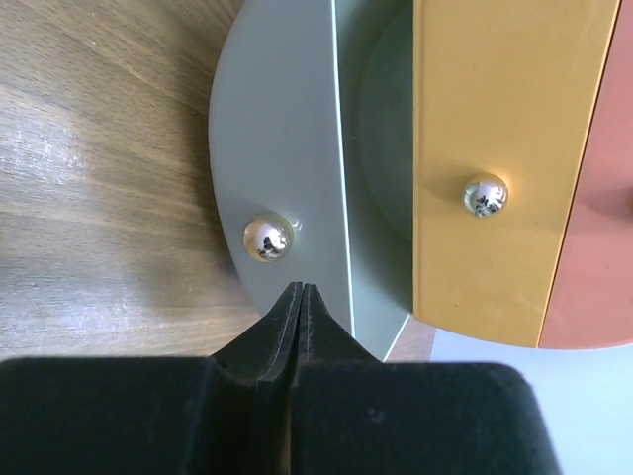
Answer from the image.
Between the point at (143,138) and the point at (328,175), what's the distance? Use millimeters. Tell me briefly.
It's about 90 millimetres.
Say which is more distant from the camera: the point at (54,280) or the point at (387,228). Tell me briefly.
The point at (387,228) is further away.
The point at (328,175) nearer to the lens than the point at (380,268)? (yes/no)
yes
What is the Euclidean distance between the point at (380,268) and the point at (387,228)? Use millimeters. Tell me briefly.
They're about 36 millimetres apart.
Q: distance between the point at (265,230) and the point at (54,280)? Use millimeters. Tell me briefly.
87 millimetres
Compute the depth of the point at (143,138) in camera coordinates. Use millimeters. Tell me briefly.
About 177 millimetres.
